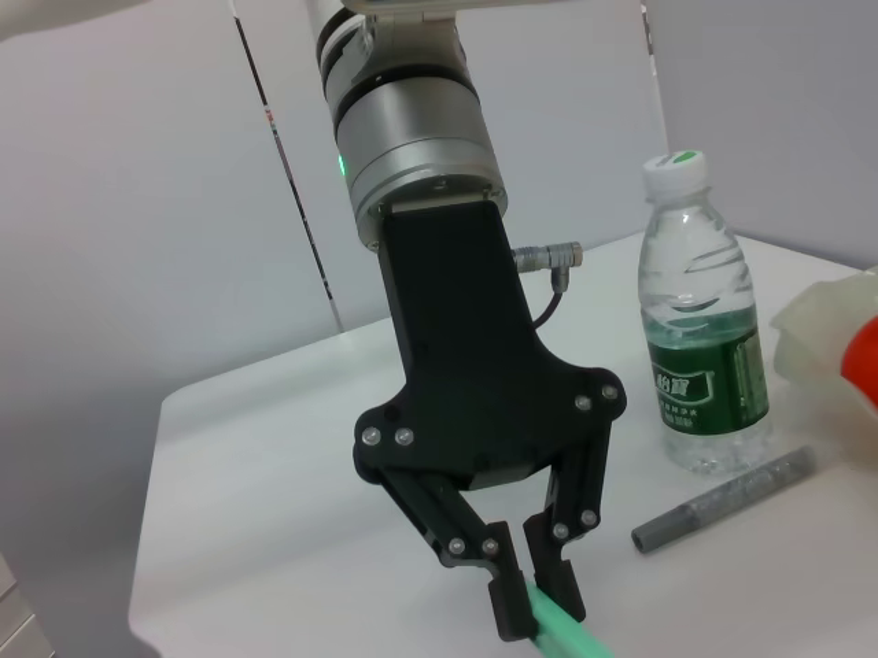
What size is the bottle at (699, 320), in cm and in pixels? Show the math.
Physical size ≈ 17.7 cm
Endpoints: (676, 154), (721, 471)
Apparent size = √((721 − 676)² + (471 − 154)²) = 320 px
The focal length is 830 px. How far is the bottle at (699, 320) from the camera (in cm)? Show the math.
Depth = focal length × physical size ÷ apparent size = 830 × 17.7 ÷ 320 = 45.9 cm
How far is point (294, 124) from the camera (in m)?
0.82
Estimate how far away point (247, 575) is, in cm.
49.7
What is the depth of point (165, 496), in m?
0.62
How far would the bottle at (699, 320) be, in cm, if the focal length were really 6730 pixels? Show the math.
Depth = focal length × physical size ÷ apparent size = 6730 × 17.7 ÷ 320 = 372.3 cm
